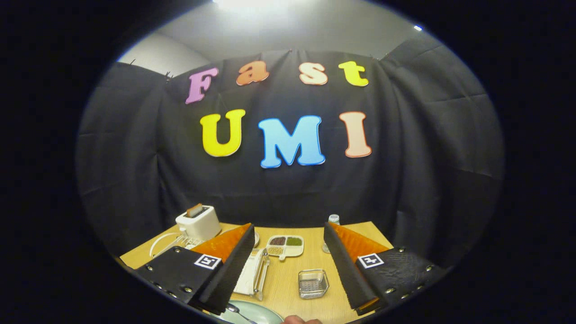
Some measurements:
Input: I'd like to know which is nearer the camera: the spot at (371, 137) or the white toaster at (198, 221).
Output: white toaster at (198, 221)
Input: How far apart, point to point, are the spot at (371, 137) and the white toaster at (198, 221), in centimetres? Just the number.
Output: 102
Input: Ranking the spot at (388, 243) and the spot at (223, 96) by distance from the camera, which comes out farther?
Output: spot at (223, 96)
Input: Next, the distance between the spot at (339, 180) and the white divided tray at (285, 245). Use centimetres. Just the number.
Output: 49
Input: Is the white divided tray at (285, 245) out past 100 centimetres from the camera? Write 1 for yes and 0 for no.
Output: 0
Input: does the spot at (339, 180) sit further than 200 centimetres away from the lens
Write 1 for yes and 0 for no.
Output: 0
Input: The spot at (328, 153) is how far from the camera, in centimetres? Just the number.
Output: 79
